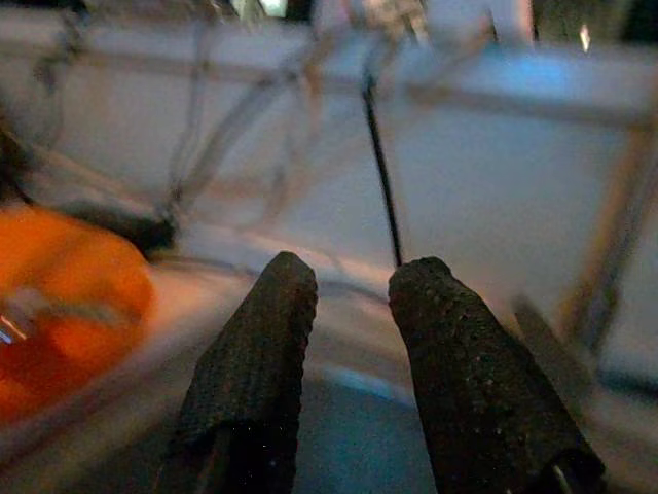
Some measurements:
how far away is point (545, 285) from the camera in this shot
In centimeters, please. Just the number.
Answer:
31.1
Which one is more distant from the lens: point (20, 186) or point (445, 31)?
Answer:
point (20, 186)
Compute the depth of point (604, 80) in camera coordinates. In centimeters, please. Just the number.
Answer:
25.9
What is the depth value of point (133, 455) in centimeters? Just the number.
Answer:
22.8
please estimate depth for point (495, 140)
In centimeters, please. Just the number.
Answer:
30.1
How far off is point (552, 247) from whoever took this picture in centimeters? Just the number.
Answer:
30.3
